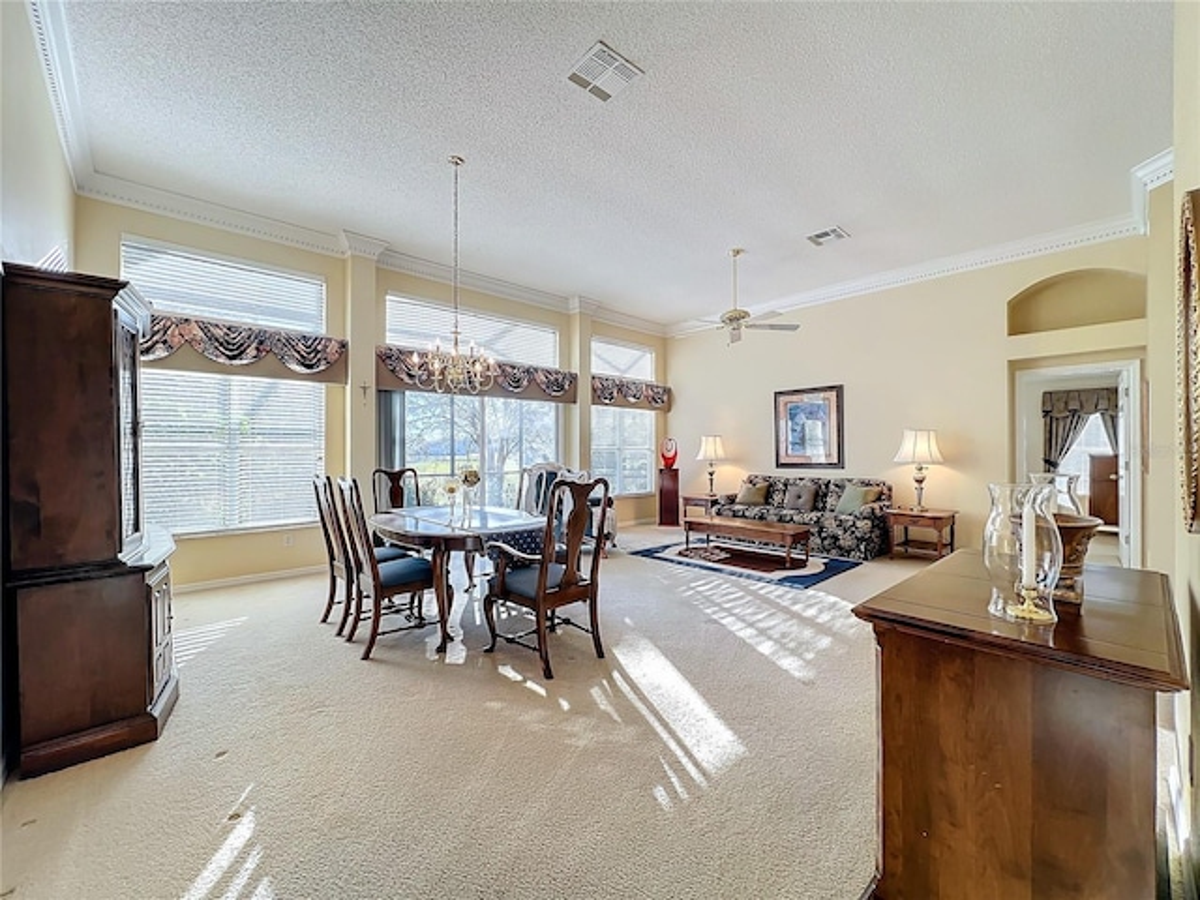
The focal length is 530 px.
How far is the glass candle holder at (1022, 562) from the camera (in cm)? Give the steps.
Edge pixels: (1024, 483), (1024, 622)
Real span ≈ 33.6 cm
Span in the image = 622 − 483 = 139 px
Distance from the camera = focal length × real span ÷ span in the image = 530 × 33.6 ÷ 139 = 128.1 cm
